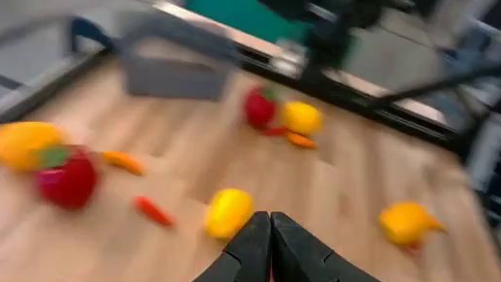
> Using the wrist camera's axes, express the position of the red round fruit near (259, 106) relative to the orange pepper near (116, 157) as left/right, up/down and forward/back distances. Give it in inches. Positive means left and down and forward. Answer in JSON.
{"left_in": -7.4, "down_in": -3.5, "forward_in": 4.2}
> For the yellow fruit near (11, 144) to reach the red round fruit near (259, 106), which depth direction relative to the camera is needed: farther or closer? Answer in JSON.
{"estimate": "farther"}
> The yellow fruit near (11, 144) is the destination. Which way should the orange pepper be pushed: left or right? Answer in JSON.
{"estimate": "left"}
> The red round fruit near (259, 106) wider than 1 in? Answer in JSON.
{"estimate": true}
